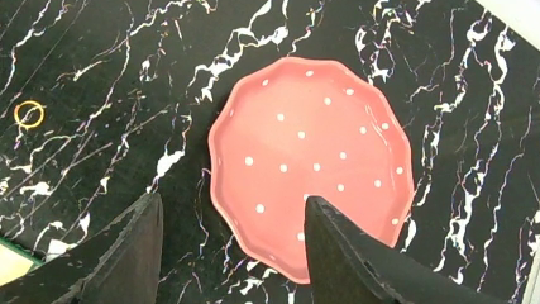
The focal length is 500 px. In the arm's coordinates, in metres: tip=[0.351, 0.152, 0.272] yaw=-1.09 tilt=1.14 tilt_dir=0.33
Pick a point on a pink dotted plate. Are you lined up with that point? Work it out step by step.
Pink dotted plate: pixel (301, 129)
Spot straight below the gripper: (130, 242)
Offset right in the picture ≈ 0.146 m
Offset up in the picture ≈ 0.100 m
Picture right, in the arm's axes = (cos(yaw), sin(yaw)) = (cos(-1.09), sin(-1.09)) = (0.462, -0.887)
Picture up, in the arm's axes = (-sin(yaw), cos(yaw)) = (0.887, 0.462)
Move = offset right × picture right + offset up × picture up = 0.146 × (0.462, -0.887) + 0.100 × (0.887, 0.462) = (0.156, -0.083) m
Goal = tip + move = (0.351, 0.152) + (0.156, -0.083) = (0.507, 0.069) m
Length of the move = √(0.156² + (-0.083)²) = 0.177 m
Lined up (within 0.02 m)? 0.177 ≥ 0.02, so no
